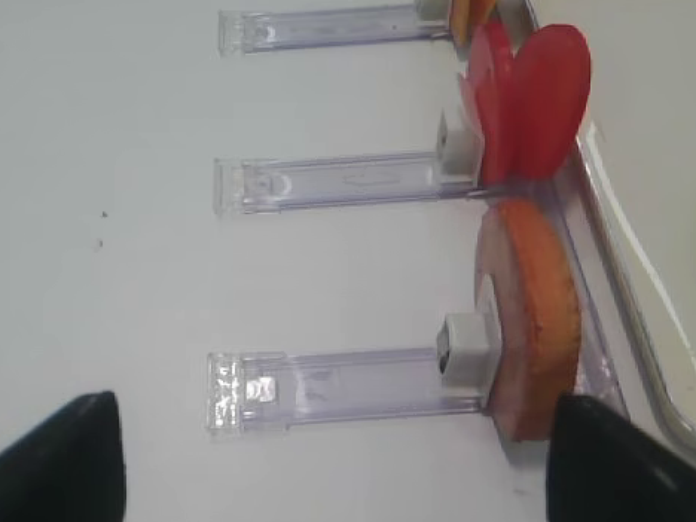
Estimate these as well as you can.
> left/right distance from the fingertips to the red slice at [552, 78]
right 106 mm
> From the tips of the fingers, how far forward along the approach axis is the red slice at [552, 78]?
246 mm
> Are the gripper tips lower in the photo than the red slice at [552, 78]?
yes
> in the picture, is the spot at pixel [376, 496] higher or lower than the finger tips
lower
